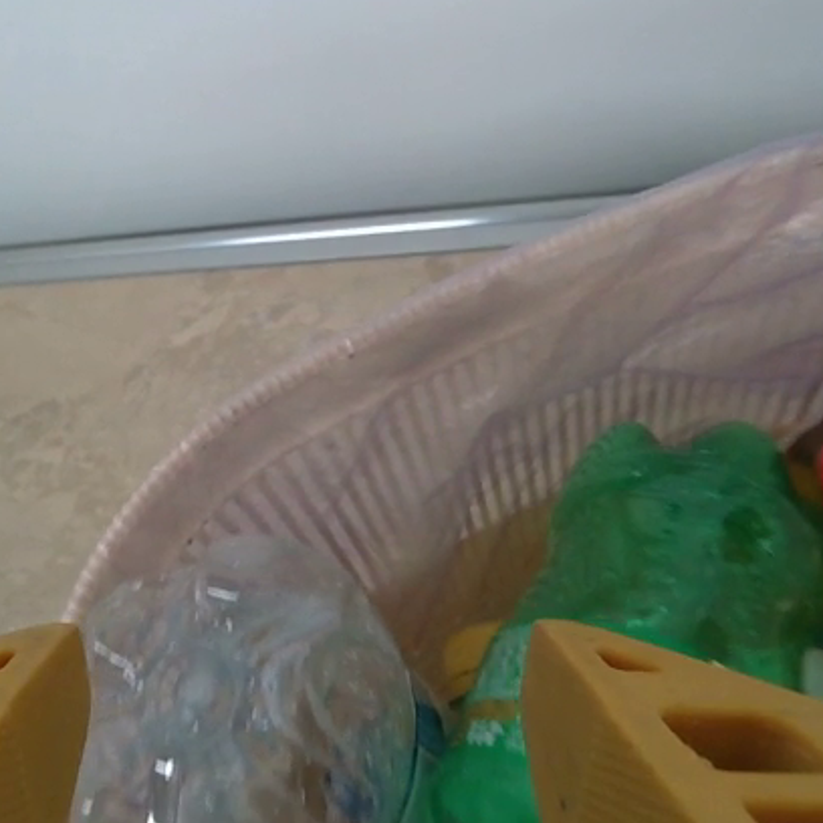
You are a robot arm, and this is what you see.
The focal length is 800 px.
The axial distance from the jaws to the pink liner near column 709, row 297 is 0.109 m.
The green bottle near column 668, row 517 lies roughly 0.107 m from the fingertips.
Seen from the wrist camera, the pink liner near column 709, row 297 is offset from the fingertips by 0.096 m right.
